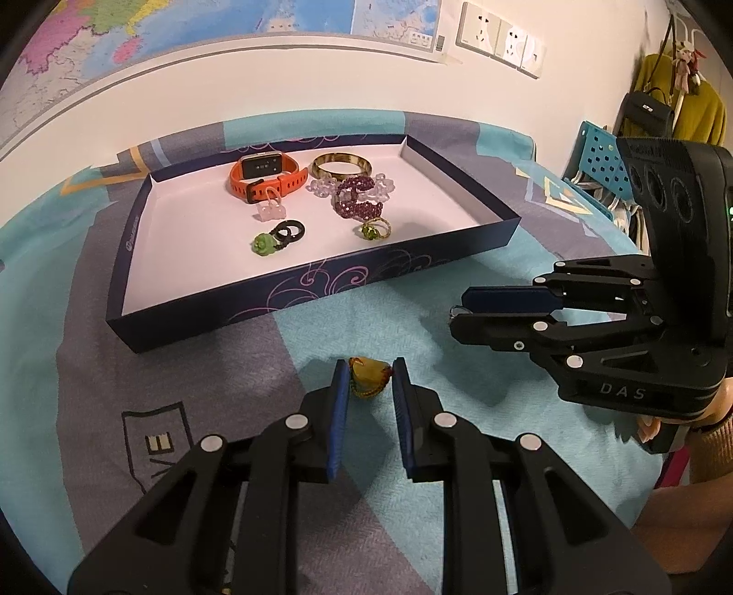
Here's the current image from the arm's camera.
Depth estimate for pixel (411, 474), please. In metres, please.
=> 0.067
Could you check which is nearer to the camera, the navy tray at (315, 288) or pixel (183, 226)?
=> navy tray at (315, 288)
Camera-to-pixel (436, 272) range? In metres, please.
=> 0.195
